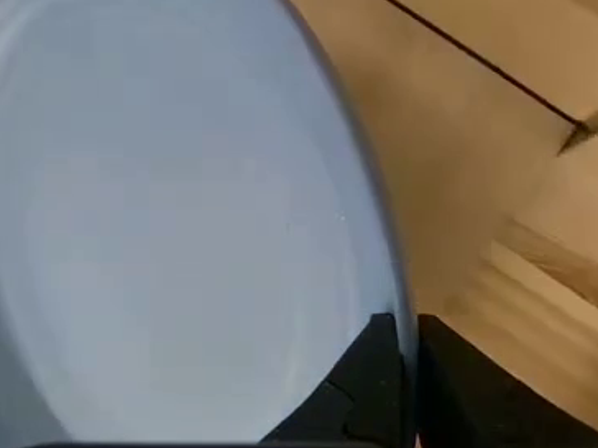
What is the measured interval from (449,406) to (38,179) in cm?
15.1

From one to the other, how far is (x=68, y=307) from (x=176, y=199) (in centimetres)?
6.6

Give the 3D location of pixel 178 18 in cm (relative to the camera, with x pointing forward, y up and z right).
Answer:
(12.8, 4.7, -2.7)

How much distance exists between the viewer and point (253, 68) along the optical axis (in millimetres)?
120

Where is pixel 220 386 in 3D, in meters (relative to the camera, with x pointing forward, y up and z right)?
(0.153, -0.046, -0.022)

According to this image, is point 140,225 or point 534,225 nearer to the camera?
point 140,225

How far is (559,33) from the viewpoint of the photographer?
7.58 inches

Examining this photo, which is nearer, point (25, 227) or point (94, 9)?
point (94, 9)

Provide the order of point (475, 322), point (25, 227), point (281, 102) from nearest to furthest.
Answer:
point (281, 102) → point (25, 227) → point (475, 322)

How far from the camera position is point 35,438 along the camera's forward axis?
0.626 ft

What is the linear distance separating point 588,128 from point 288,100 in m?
0.134

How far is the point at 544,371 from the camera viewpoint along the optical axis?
7.97 inches

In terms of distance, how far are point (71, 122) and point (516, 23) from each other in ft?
0.522

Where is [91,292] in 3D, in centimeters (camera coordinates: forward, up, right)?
(17.5, -2.2, -6.5)

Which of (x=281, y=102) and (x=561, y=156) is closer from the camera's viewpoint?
(x=281, y=102)

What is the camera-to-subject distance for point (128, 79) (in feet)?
0.472

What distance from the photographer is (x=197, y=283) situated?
150mm

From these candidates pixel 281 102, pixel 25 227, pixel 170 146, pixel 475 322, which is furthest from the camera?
pixel 475 322

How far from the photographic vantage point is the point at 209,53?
126mm

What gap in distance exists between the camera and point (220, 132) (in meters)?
0.132

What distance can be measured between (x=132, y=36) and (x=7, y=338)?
0.122m

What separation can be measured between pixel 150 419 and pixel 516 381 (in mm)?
134

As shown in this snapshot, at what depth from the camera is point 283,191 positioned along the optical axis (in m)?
0.126
